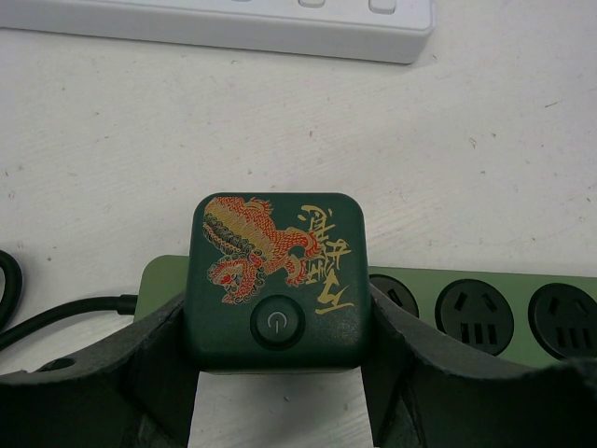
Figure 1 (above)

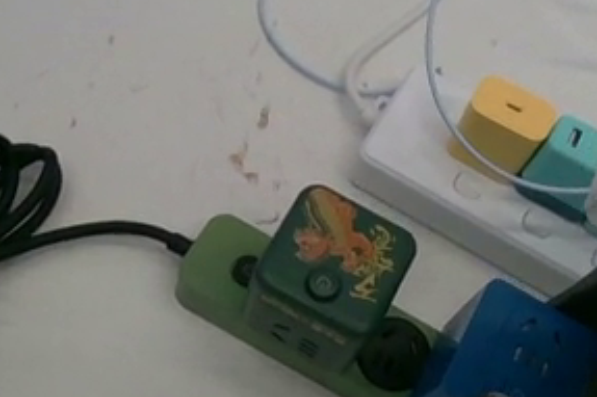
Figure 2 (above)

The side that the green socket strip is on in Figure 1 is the right.
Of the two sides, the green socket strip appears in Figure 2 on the left.
